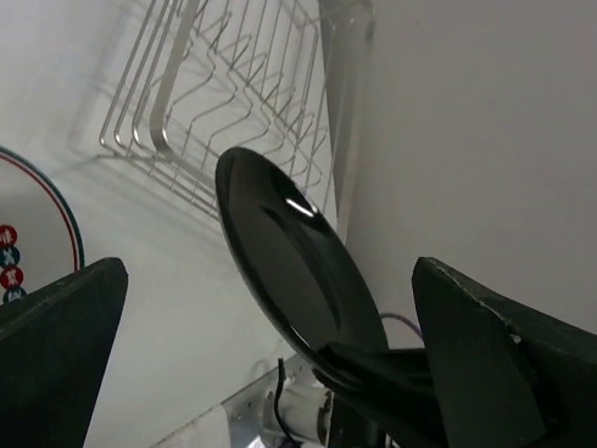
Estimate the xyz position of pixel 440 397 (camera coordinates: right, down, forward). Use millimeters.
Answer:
(37, 45, 126)

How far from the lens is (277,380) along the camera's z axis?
1.989 feet

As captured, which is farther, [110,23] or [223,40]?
[223,40]

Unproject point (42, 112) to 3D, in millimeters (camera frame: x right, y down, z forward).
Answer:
(-199, -86, 359)

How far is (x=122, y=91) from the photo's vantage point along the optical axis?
426mm

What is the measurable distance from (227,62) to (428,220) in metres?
0.38

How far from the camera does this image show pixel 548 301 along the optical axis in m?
0.64

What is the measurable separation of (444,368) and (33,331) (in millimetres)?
96

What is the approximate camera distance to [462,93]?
2.228 feet

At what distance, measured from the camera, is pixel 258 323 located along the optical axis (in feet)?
1.95

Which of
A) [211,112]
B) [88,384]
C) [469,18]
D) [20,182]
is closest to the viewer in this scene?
[88,384]

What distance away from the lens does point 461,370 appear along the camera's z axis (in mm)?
110

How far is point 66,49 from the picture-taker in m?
0.38

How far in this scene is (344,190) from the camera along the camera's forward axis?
2.584 ft

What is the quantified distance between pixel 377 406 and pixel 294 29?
0.60 metres

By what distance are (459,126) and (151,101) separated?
0.44m

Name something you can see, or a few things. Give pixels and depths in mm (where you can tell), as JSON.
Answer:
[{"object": "rack", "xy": [245, 74], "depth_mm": 590}, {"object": "black plate", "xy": [288, 252]}]

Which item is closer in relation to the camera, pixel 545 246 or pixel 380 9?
pixel 545 246
